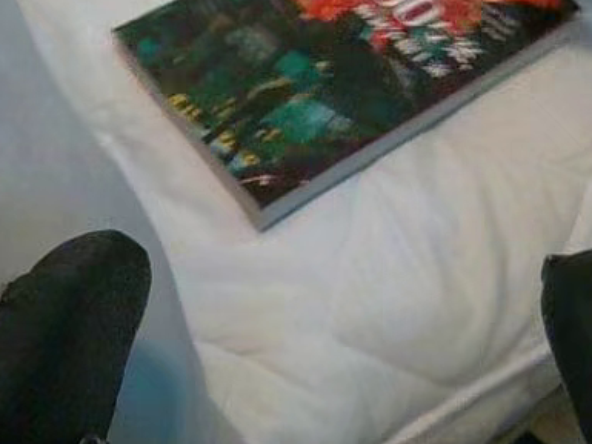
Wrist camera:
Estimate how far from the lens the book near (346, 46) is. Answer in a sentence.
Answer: The camera sees the book near (346, 46) at a depth of 32.9 cm.
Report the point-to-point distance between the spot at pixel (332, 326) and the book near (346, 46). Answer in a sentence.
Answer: The distance of the spot at pixel (332, 326) from the book near (346, 46) is about 14.7 cm.
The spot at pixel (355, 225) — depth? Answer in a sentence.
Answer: The image puts the spot at pixel (355, 225) at a depth of 29.5 cm.
